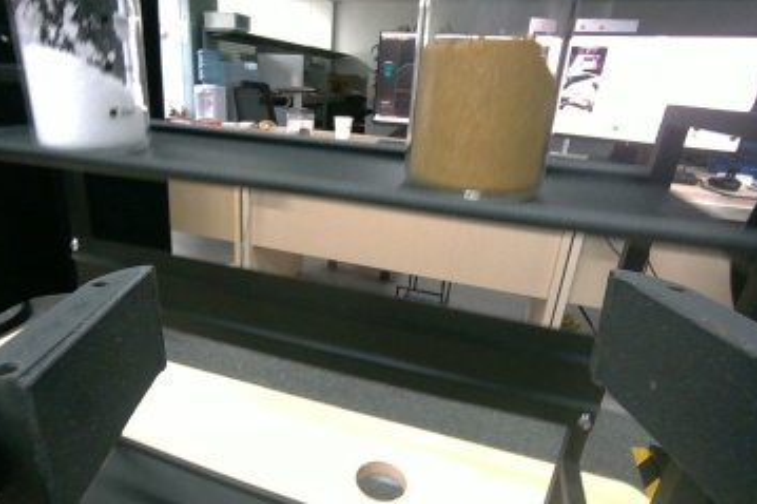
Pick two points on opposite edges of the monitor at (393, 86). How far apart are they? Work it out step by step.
True size ~ 37.0 cm
Edges: (391, 123), (397, 33)
Apparent size = sqrt((397 - 391)**2 + (123 - 33)**2) = 90 px
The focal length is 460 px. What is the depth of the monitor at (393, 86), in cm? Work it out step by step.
Distance from the camera = focal length * true size / apparent size = 460 * 37.0 / 90 = 189.1 cm
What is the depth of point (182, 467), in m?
0.362
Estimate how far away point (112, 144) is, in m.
0.221
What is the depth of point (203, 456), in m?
0.389
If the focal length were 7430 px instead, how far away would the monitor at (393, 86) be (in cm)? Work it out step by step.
Distance from the camera = focal length * true size / apparent size = 7430 * 37.0 / 90 = 3054.6 cm
